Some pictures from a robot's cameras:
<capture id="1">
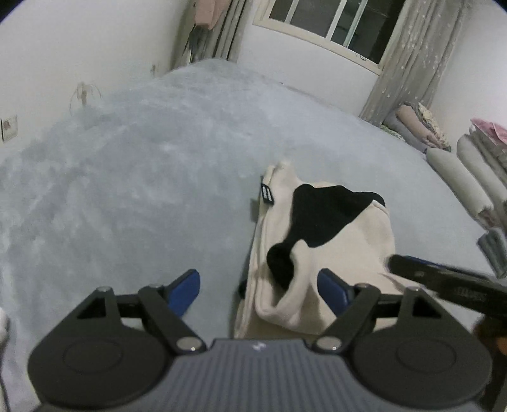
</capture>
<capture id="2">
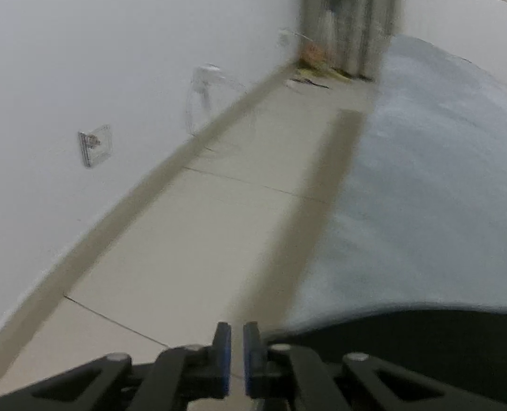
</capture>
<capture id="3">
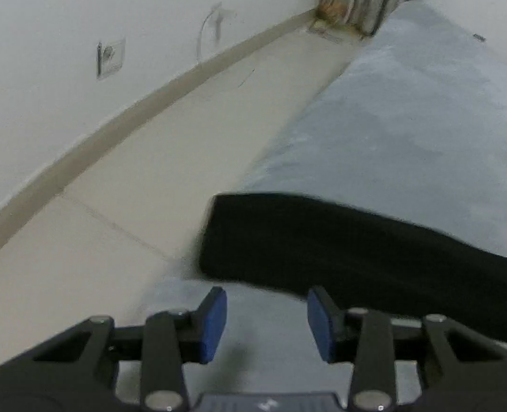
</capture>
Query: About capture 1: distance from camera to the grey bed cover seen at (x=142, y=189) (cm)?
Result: From where the picture was taken, the grey bed cover seen at (x=142, y=189) is about 22.5 cm away.
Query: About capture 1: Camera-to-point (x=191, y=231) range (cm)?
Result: Looking through the camera, point (x=191, y=231) is about 21.4 cm away.
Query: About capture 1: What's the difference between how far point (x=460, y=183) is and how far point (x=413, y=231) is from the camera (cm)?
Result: Measured from the camera, point (x=460, y=183) sits behind point (x=413, y=231) by 46.7 cm.
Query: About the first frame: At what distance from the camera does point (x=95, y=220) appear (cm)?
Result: Point (x=95, y=220) sits 17.4 cm from the camera.
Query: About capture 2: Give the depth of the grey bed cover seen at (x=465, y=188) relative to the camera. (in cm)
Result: Relative to the camera, the grey bed cover seen at (x=465, y=188) sits at a depth of 38.0 cm.
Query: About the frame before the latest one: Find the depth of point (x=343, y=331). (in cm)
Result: Point (x=343, y=331) appears at a camera distance of 21.2 cm.
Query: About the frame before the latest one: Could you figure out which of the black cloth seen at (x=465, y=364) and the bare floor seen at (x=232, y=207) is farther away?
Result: Of the two, the black cloth seen at (x=465, y=364) and the bare floor seen at (x=232, y=207), the farther is the bare floor.
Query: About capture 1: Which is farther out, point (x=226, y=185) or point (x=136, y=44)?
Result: Measured from the camera, the farther of point (x=226, y=185) and point (x=136, y=44) is point (x=136, y=44).
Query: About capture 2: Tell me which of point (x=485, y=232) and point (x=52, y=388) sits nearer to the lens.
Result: Measured from the camera, the closer of point (x=485, y=232) and point (x=52, y=388) is point (x=52, y=388).
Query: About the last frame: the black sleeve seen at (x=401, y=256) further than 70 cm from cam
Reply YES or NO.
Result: NO
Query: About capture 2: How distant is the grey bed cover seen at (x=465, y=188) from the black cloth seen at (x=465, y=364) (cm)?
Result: The Euclidean distance from the black cloth seen at (x=465, y=364) to the grey bed cover seen at (x=465, y=188) measures 25.7 cm.
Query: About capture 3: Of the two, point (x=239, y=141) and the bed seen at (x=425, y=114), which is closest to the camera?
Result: In the depth comparison of point (x=239, y=141) and the bed seen at (x=425, y=114), the closer one is the bed seen at (x=425, y=114).
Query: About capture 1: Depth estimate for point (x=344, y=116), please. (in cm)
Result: The camera depth at point (x=344, y=116) is 102.8 cm.
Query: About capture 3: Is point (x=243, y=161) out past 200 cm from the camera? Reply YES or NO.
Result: NO
